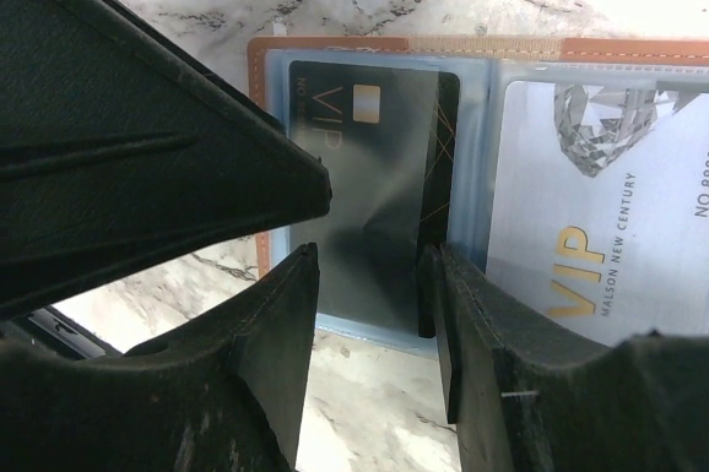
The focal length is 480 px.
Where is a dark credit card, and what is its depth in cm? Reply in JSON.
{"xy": [377, 124], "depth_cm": 14.4}
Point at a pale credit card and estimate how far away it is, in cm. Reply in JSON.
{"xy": [617, 178], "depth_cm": 12.5}
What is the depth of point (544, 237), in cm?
13.5
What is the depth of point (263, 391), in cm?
8.9
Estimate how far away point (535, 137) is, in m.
0.131
